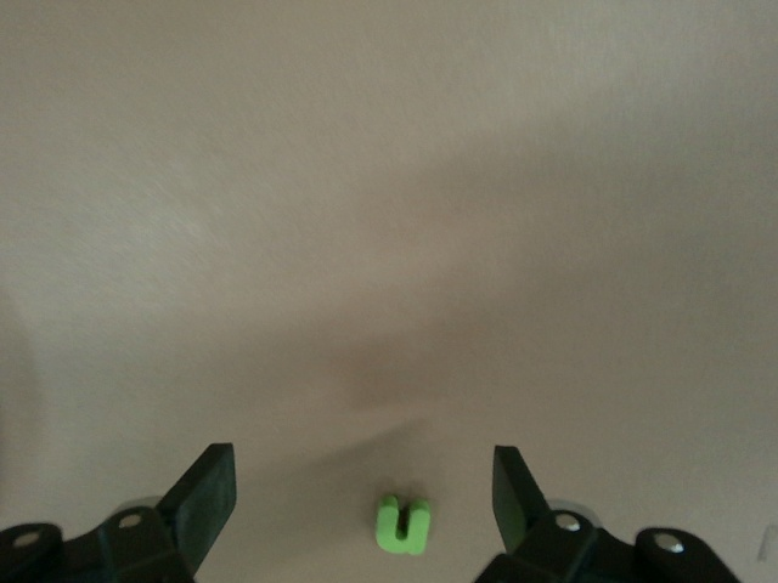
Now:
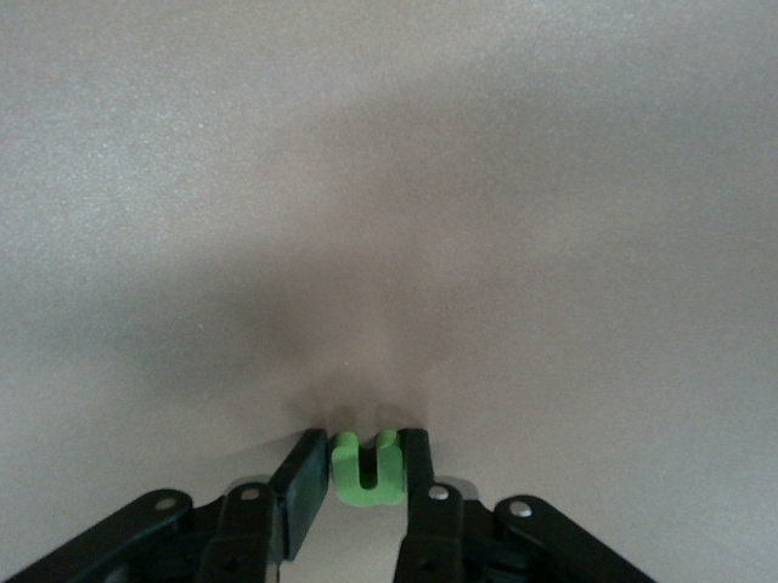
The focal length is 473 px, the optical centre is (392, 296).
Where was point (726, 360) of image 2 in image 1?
[643, 440]
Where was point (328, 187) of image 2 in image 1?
[362, 338]
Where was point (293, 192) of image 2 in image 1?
[339, 342]
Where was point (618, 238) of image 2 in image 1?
[556, 362]
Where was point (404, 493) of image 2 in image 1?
[423, 546]
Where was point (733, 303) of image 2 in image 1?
[642, 400]
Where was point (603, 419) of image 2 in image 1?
[560, 486]
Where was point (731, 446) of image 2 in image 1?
[657, 503]
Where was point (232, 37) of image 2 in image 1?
[301, 252]
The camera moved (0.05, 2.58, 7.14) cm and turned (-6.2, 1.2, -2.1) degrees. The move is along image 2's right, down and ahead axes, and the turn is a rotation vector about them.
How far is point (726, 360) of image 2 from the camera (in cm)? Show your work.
Same point in image 1: (643, 440)
Lens distortion: small
With the camera's turn undone = (643, 440) rotated by (6.2, -1.2, 2.1) degrees = (620, 393)
Disparity in x = 620 - 726 = -106 px
Pixels from centre = 620 - 392 = 228 px
Depth = (focal length * move right - pixels from centre * move ahead) / disparity = (473 * 0.05 - 228 * 7.14) / (-106) = (23.65 - 1627.92) / (-106) = -1604.27 / (-106) = 15.1 cm
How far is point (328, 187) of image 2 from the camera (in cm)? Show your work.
Same point in image 1: (362, 338)
Lens distortion: small
With the camera's turn undone = (362, 338) rotated by (6.2, -1.2, 2.1) degrees = (352, 285)
Disparity in y = 285 - 187 = 98 px
Pixels from centre = 285 - 296 = -11 px
Depth = (focal length * move down - pixels from centre * move ahead) / disparity = (473 * 2.58 - (-11) * 7.14) / 98 = (1220.34 - (-78.54)) / 98 = 1298.88 / 98 = 13.3 cm
